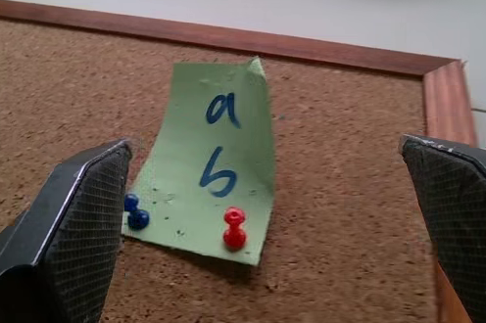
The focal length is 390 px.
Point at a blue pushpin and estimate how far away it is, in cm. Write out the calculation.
Location: (138, 217)
Endpoints: (133, 194), (140, 229)
Apparent span = sqrt((140 - 133)**2 + (229 - 194)**2) = 36 px
Actual span ~ 1.2 cm
Distance = focal length * actual span / apparent span = 390 * 1.2 / 36 = 13.0 cm
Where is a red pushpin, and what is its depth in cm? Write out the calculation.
Location: (234, 237)
Endpoints: (235, 207), (235, 250)
Apparent span = 250 - 207 = 43 px
Actual span ~ 1.4 cm
Distance = focal length * actual span / apparent span = 390 * 1.4 / 43 = 12.7 cm
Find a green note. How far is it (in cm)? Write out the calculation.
Location: (211, 161)
Endpoints: (189, 251), (233, 64)
Apparent span = sqrt((233 - 189)**2 + (251 - 64)**2) = 192 px
Actual span ~ 7.0 cm
Distance = focal length * actual span / apparent span = 390 * 7.0 / 192 = 14.2 cm
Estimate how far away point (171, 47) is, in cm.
20.5
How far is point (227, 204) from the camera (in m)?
0.134
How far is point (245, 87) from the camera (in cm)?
14.1
